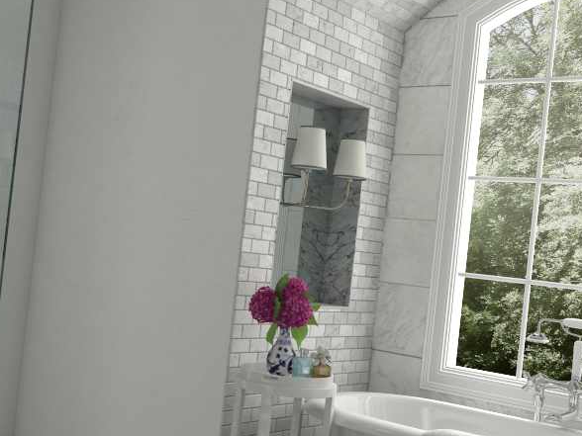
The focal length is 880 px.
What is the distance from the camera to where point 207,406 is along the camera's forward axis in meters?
4.08

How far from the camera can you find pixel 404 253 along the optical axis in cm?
490

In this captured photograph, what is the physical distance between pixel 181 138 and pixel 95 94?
742mm

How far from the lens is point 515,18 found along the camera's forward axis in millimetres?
10172

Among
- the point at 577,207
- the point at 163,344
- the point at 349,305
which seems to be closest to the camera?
the point at 163,344

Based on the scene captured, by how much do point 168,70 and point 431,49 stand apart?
1.49 meters

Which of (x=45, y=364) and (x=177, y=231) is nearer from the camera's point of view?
(x=177, y=231)

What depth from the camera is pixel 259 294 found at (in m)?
3.89

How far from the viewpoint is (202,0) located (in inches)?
171

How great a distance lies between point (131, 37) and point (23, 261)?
1.41 m

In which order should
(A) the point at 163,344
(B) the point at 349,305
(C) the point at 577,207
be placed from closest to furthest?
(A) the point at 163,344
(B) the point at 349,305
(C) the point at 577,207

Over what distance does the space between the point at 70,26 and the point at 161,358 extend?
2003 mm

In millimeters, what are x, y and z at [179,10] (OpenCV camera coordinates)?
(-563, -1049, 4441)

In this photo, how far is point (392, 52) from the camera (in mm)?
4948

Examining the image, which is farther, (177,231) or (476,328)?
(476,328)

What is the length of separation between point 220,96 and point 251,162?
15.6 inches

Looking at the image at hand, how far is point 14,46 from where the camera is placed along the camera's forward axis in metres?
3.12

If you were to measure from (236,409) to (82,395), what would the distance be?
1.13 meters

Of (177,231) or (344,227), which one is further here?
(344,227)

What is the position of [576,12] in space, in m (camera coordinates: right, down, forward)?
(3.14, -2.26, 9.74)

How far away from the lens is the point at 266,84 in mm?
4103

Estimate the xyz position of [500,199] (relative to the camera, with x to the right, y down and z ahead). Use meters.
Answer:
(2.39, -0.21, 10.06)

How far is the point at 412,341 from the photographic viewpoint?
482 cm
